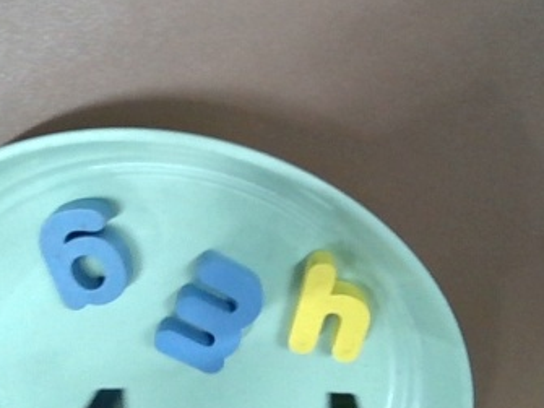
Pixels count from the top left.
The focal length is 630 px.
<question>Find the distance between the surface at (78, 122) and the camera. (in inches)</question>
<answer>7.3 inches</answer>
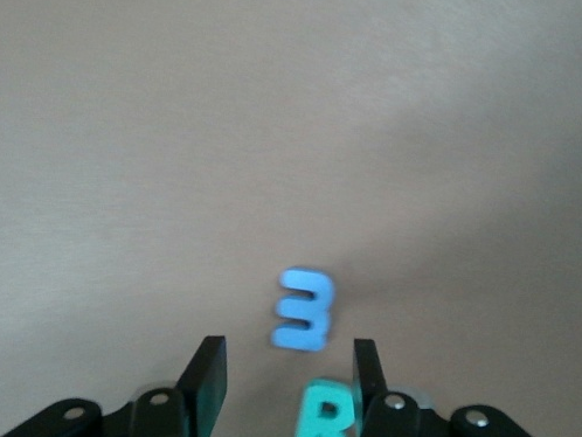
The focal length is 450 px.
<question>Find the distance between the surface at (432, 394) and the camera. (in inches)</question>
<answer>8.7 inches</answer>
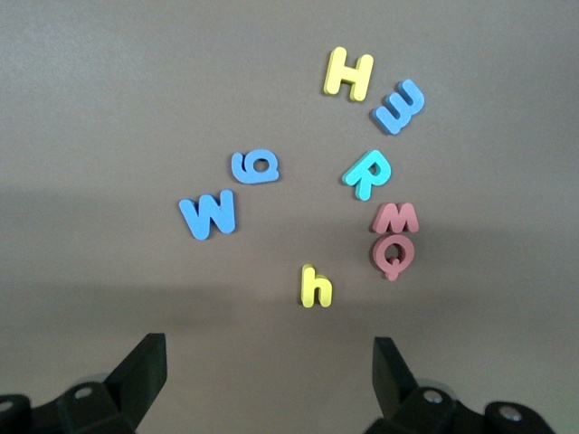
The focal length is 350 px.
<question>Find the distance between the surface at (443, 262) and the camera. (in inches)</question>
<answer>11.8 inches</answer>
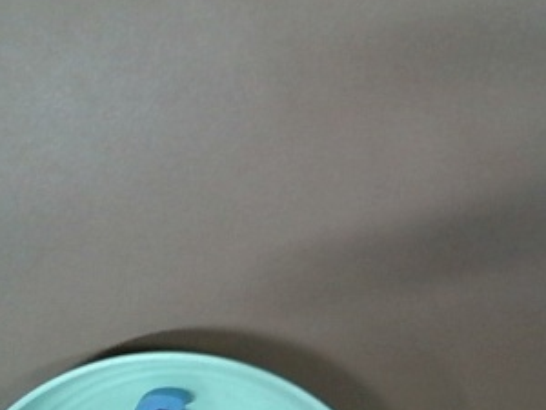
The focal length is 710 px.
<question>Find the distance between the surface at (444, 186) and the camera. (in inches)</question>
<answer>11.7 inches</answer>
